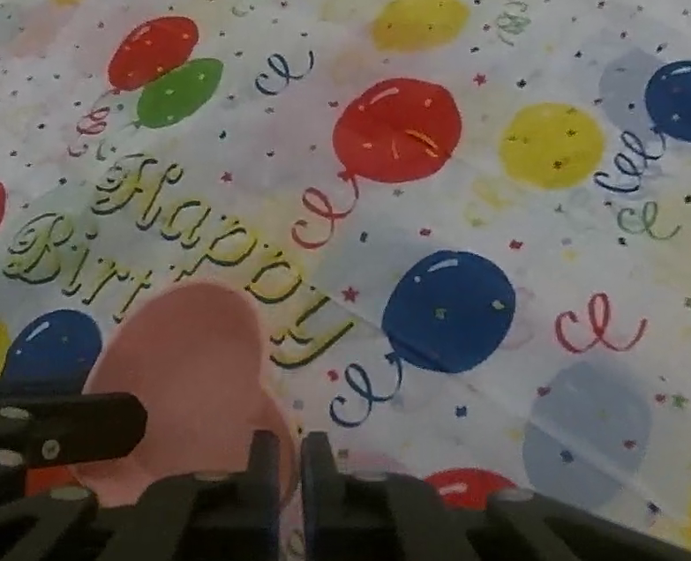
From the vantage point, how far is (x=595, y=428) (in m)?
0.186

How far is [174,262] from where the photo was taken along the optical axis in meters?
0.232

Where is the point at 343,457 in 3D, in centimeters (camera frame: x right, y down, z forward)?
(0.0, 5.3, 19.3)

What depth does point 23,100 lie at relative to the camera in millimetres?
285

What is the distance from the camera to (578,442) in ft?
0.606

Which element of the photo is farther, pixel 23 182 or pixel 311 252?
pixel 23 182

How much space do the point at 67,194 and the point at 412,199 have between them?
0.140 meters

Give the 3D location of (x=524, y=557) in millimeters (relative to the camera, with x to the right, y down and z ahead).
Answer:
(23, 34, 75)

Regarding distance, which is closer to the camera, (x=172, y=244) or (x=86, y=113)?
(x=172, y=244)

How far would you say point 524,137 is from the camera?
234mm

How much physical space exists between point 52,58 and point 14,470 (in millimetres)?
255

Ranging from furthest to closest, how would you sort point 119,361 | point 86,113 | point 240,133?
1. point 86,113
2. point 240,133
3. point 119,361

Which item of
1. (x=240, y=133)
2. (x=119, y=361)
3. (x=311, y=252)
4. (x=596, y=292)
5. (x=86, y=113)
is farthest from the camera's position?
(x=86, y=113)

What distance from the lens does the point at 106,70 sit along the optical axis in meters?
0.284

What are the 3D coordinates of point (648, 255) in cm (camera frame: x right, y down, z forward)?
(10.3, -0.9, 20.7)

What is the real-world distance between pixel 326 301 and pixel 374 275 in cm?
1.8

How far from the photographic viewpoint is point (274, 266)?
0.225 m

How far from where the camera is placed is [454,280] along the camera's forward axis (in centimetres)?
21.3

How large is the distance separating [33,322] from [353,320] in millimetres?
122

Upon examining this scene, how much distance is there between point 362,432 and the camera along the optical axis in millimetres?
196

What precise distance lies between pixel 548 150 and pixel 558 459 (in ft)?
0.364

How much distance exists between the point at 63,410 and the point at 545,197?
16.9 centimetres

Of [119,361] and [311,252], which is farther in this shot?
[311,252]
